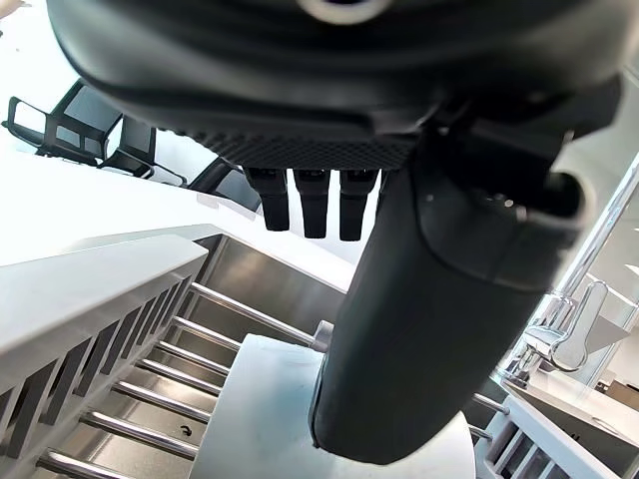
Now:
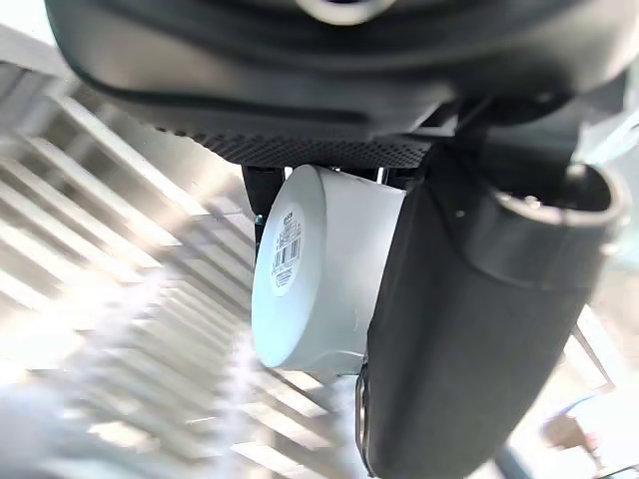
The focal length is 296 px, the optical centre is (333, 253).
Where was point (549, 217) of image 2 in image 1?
moved
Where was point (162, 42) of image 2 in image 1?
on the gripper
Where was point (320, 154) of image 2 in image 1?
on the gripper
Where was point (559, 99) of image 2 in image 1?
on the gripper
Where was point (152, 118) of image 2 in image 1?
on the gripper
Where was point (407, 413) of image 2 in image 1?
on the gripper
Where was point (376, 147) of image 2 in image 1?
on the gripper
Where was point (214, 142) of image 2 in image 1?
on the gripper
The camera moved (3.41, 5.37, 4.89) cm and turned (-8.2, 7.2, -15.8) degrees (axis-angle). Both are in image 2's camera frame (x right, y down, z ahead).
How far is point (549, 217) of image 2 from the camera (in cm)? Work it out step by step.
Match in image 1: it moved, so can't triangulate
Depth ≈ 4.1 cm
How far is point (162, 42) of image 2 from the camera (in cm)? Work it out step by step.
Match in image 1: it moves with the camera, so can't triangulate
Depth ≈ 3.8 cm
